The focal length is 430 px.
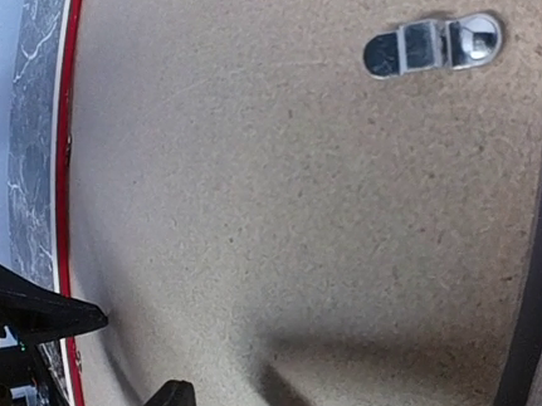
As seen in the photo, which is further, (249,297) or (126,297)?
(126,297)

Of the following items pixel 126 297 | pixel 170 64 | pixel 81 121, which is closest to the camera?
pixel 170 64

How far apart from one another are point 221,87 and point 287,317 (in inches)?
2.74

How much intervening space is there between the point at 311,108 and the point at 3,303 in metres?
0.192

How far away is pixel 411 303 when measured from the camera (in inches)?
3.10

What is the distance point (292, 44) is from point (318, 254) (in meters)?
0.052

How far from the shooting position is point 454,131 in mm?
70

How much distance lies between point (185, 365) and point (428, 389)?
0.106 m

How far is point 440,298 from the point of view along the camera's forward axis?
0.074m

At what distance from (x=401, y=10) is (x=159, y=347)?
15.9 cm

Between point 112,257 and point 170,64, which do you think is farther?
point 112,257

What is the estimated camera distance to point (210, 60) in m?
0.132

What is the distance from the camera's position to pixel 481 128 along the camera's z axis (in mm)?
66

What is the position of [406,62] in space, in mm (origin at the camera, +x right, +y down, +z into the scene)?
(26, -27, 76)

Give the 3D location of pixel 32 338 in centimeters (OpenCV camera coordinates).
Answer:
(-14.0, 7.9, 21.7)

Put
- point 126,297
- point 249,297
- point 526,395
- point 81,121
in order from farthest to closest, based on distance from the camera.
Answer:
point 81,121
point 126,297
point 249,297
point 526,395

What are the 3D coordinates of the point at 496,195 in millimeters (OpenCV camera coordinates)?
(37, -1, 65)

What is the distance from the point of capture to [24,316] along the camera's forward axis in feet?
0.686

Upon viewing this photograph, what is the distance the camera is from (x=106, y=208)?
219 mm

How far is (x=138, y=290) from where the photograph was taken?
0.187 m

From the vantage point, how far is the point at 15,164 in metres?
0.558
